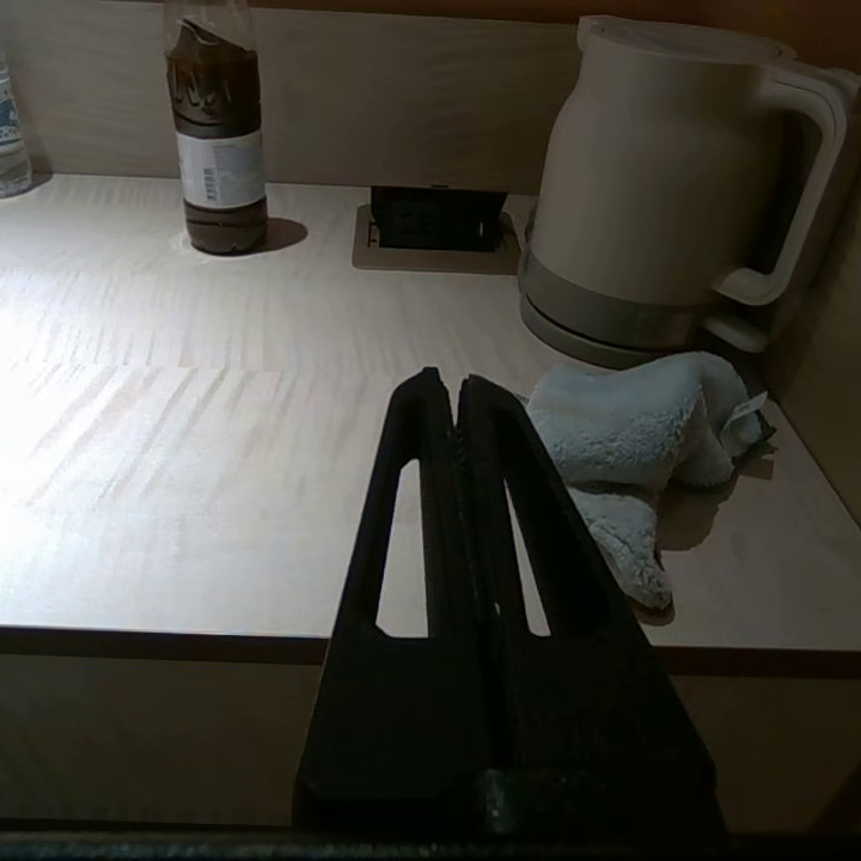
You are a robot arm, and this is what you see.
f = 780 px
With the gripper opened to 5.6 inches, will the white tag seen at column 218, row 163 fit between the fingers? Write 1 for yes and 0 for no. 1
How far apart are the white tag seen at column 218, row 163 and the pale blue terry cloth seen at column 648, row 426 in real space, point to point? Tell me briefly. Roughly 15 inches.
